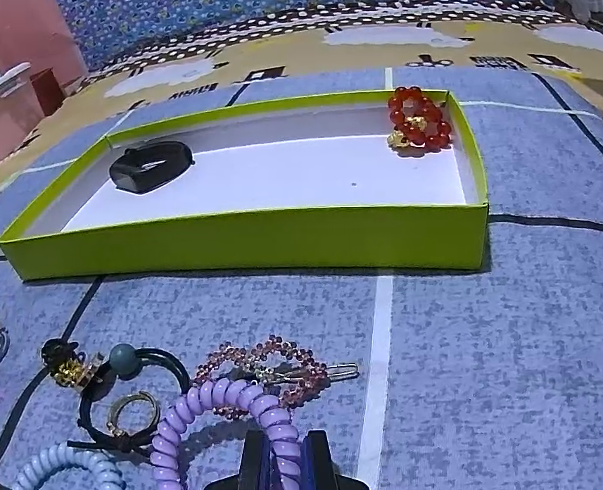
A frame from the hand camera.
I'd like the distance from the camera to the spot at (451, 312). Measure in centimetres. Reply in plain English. It's about 16.3 cm away.
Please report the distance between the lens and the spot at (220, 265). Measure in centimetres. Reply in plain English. It's about 20.5 cm away.
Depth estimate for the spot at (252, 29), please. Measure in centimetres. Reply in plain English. The camera is 122.9 cm from the spot at (252, 29).
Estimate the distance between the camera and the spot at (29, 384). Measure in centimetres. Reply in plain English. Its depth is about 17.1 cm.
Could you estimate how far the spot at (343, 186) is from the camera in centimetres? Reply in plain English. Roughly 25.0 cm from the viewpoint.
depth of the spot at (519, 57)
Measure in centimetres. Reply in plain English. 69.5 cm from the camera.
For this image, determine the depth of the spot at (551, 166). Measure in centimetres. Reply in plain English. That's 23.9 cm.
